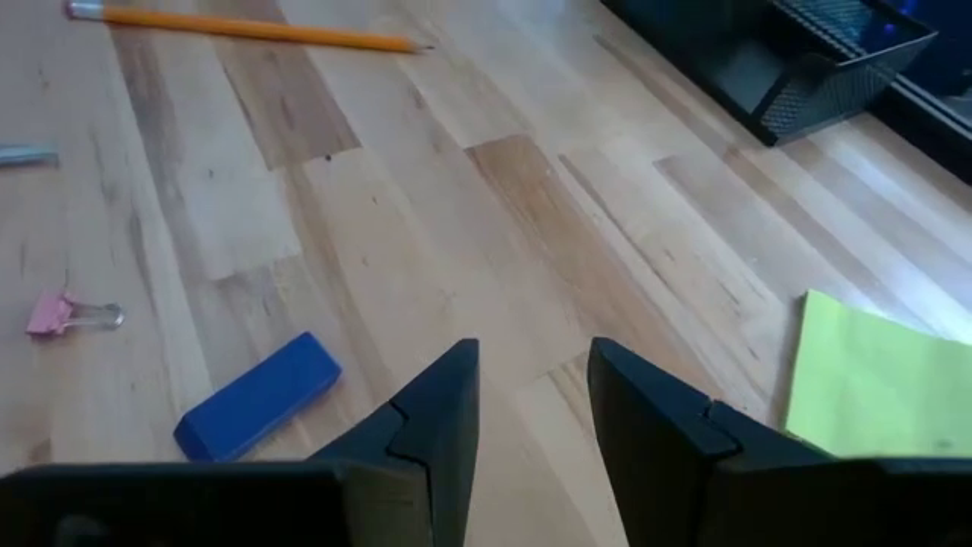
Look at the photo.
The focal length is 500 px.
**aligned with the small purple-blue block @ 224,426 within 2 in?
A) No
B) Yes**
A

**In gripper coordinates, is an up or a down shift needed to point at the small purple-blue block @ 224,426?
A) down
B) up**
A

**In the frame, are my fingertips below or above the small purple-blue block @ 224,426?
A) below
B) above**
B

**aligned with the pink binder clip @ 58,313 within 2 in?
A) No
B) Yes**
A

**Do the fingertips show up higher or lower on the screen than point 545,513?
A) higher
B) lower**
A

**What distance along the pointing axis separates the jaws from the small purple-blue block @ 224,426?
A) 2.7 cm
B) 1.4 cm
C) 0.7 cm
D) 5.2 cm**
A

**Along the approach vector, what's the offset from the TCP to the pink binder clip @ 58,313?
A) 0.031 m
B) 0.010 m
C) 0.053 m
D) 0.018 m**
C

